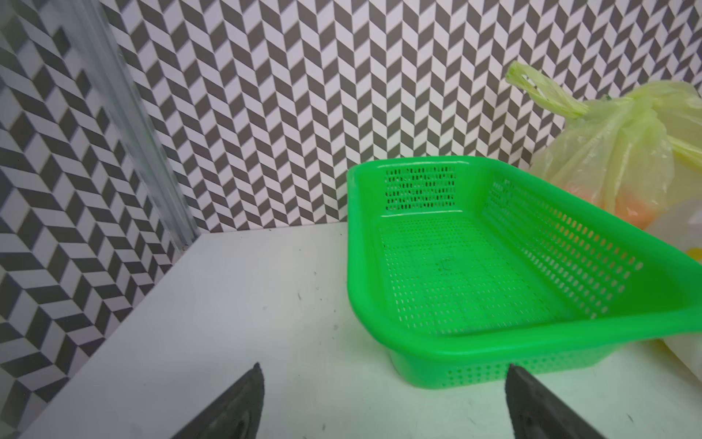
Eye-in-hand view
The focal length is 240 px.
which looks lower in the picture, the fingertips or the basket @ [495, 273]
the fingertips
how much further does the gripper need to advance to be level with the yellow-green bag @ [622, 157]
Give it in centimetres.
around 23.6 centimetres
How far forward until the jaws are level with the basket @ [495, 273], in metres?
around 0.208 metres
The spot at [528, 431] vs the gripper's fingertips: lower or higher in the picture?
lower
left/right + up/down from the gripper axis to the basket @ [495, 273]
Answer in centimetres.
right by 16.6 centimetres, down by 10.2 centimetres
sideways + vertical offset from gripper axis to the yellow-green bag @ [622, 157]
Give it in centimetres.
right by 29.9 centimetres, up by 3.4 centimetres
